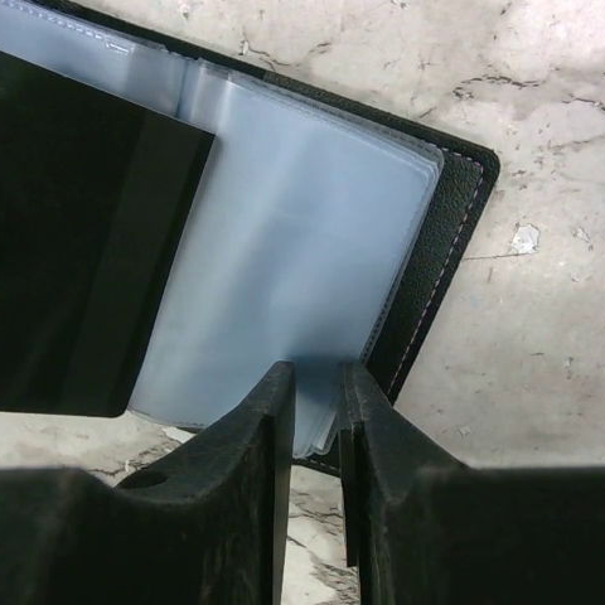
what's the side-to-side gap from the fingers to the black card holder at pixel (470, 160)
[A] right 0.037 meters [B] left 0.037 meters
[A] right 0.037 meters
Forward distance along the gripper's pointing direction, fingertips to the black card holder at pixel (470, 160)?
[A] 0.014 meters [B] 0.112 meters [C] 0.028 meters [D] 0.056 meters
[C] 0.028 meters
